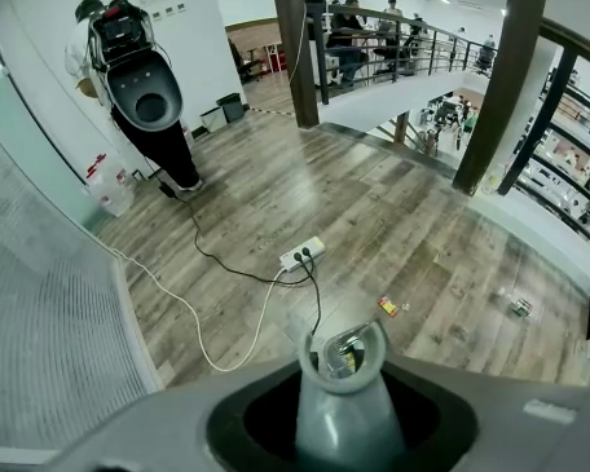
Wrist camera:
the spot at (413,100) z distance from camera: 255.8 centimetres
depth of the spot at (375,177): 113.7 centimetres
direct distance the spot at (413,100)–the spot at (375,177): 275.6 centimetres
